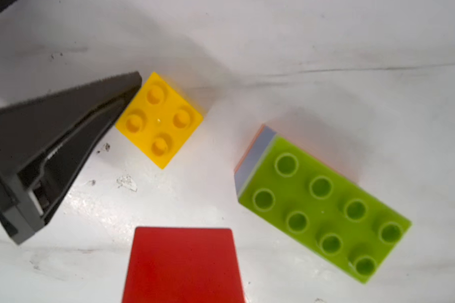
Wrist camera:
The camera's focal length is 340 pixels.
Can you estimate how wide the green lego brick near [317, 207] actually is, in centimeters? Probably around 3.1cm.
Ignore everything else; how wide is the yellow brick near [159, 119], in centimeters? About 3.0cm.
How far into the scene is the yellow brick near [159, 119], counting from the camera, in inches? I'd estimate 6.2in.
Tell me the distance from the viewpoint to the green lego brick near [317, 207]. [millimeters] Close to 139mm.
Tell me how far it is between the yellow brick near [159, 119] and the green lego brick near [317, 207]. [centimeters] My estimate is 7.8cm.
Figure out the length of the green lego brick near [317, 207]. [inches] 2.6in.
